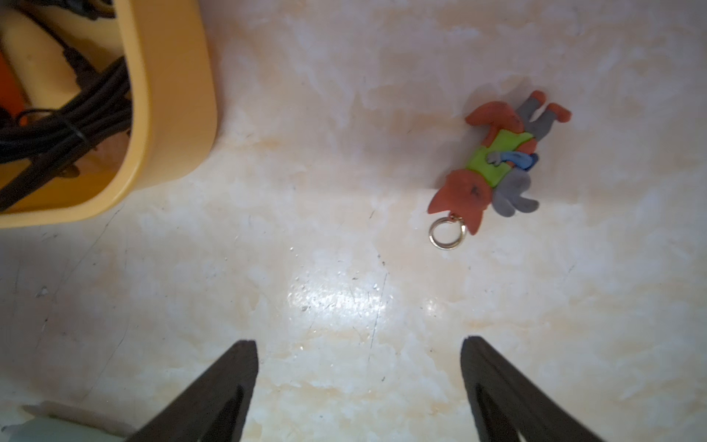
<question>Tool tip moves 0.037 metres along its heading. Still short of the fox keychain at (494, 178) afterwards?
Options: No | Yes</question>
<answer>Yes</answer>
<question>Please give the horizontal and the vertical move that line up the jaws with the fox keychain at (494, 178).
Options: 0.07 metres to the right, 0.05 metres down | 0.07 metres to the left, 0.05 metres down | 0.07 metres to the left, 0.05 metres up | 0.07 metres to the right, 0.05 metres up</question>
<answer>0.07 metres to the right, 0.05 metres up</answer>
